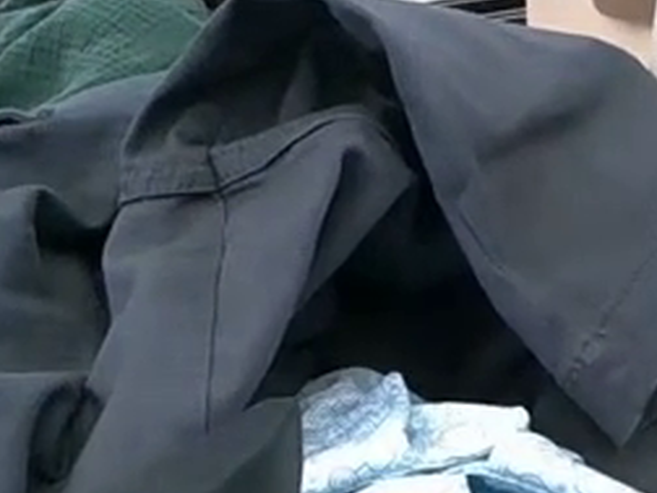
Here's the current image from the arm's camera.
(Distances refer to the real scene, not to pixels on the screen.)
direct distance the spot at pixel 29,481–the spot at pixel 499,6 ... 24.2 inches.
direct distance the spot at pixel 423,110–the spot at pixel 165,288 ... 3.4 inches.
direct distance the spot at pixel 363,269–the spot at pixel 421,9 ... 3.3 inches.
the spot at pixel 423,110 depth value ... 9.8 inches.
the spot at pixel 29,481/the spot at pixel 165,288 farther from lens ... The spot at pixel 165,288.
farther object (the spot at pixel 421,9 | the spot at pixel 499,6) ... The spot at pixel 499,6.
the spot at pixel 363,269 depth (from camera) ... 10.6 inches.
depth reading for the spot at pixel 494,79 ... 10.6 inches.
